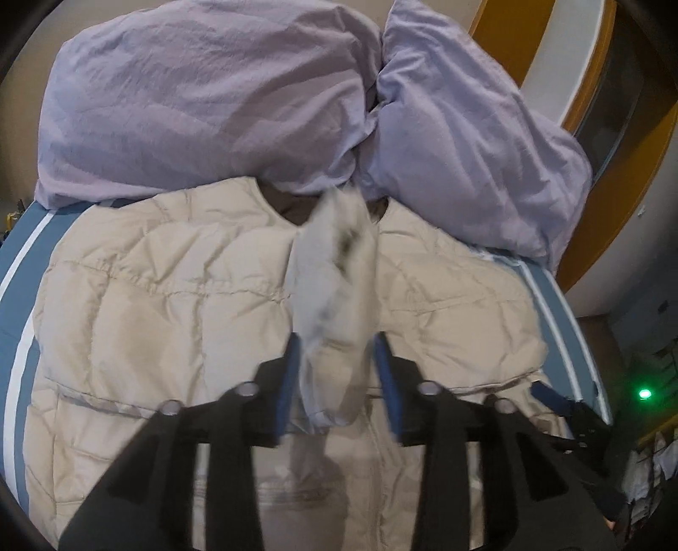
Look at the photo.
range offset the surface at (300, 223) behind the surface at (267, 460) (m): 0.192
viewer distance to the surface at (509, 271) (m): 0.317
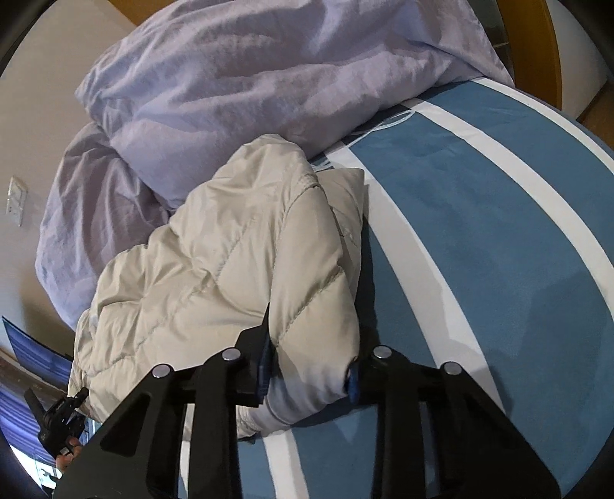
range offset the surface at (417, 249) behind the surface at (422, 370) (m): 0.084
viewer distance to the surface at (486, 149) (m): 0.156
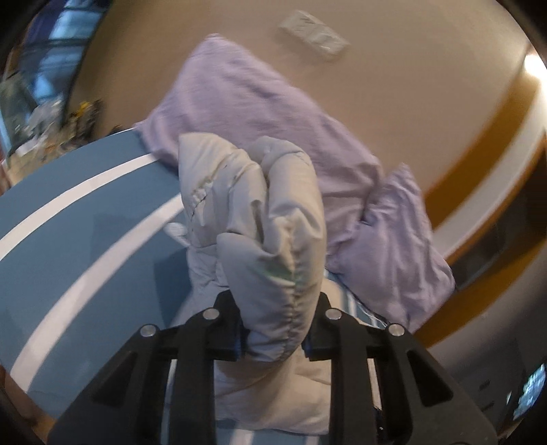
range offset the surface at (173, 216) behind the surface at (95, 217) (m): 0.118
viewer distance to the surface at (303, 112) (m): 0.419
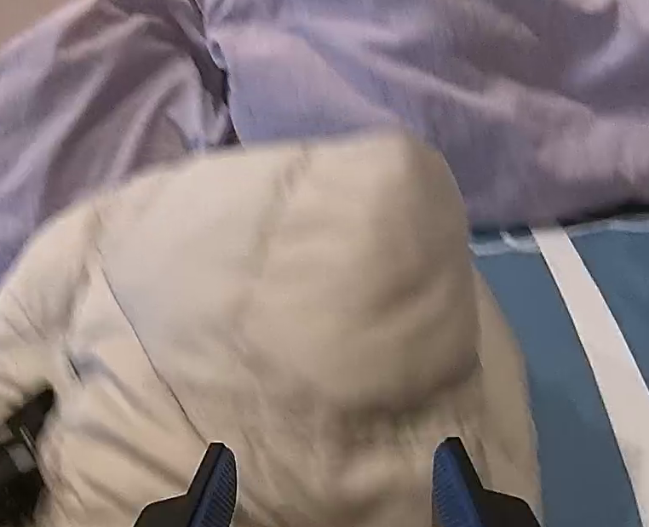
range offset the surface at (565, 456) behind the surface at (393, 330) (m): 0.089
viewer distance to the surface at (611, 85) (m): 0.381
